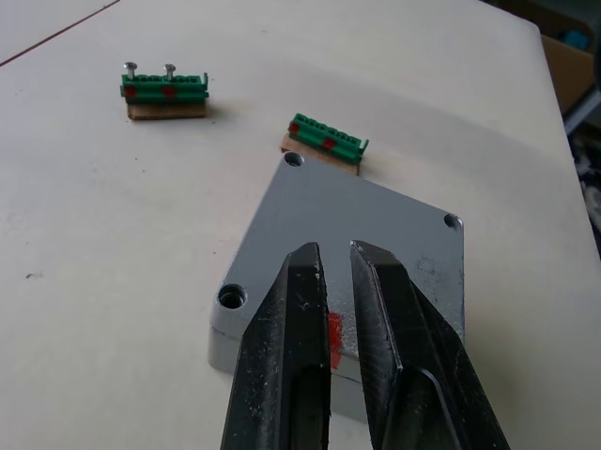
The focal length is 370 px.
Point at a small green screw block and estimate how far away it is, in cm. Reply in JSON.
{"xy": [305, 130], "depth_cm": 22.4}
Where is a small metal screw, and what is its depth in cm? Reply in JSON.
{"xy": [130, 66], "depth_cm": 20.1}
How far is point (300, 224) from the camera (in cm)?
12.8
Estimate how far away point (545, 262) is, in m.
0.227
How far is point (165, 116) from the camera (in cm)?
21.9
